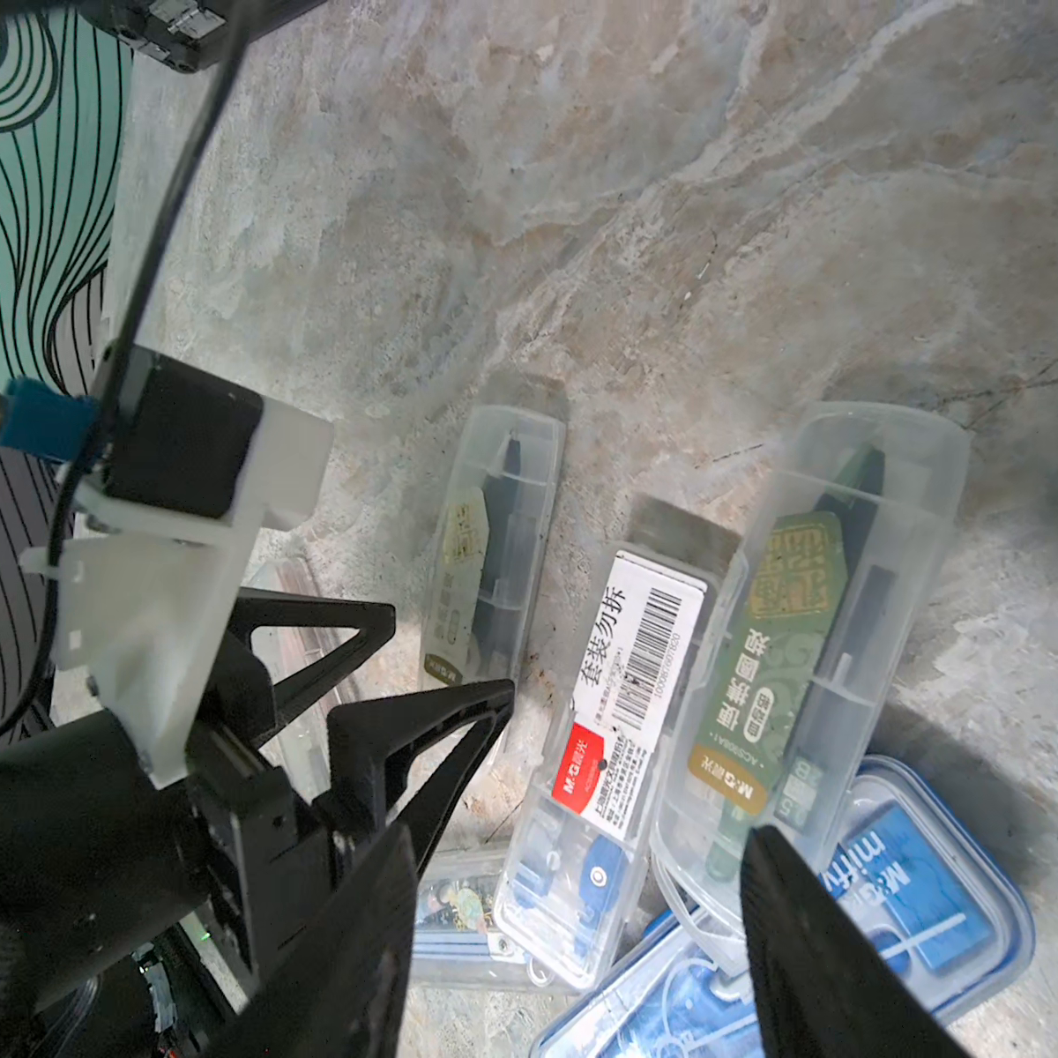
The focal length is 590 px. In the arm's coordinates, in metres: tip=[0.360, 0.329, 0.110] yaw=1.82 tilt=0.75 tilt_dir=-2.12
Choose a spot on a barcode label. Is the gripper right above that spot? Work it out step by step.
Barcode label: at (650, 600)
Where the gripper would land: (723, 738)
Gap right in the image ≈ -0.026 m
Gap up in the image ≈ 0.032 m
Image right, in the arm's axes = (cos(yaw), sin(yaw)) = (cos(1.82), sin(1.82)) = (-0.247, 0.969)
Image up, in the arm's axes = (-sin(yaw), cos(yaw)) = (-0.969, -0.247)
Move = gap right * image right + gap up * image up = -0.026 * (-0.247, 0.969) + 0.032 * (-0.969, -0.247) = (-0.025, -0.033) m
New position = tip + move = (0.360, 0.329) + (-0.025, -0.033) = (0.335, 0.296) m
Length of the move = sqrt((-0.025)^2 + (-0.033)^2) = 0.041 m
Lined up (within 0.02 m)? 0.041 >= 0.02, so no
